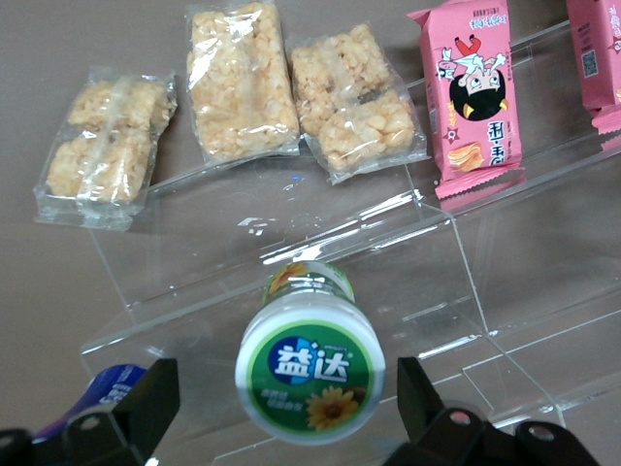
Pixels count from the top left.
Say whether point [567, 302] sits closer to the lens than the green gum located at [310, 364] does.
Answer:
No
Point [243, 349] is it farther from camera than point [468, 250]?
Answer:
No
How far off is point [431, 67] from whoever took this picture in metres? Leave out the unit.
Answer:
0.225
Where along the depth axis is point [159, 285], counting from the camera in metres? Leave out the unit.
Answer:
0.303
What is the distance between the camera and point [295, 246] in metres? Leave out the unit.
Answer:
0.299
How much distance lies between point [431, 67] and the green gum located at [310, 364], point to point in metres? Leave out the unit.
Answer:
0.188
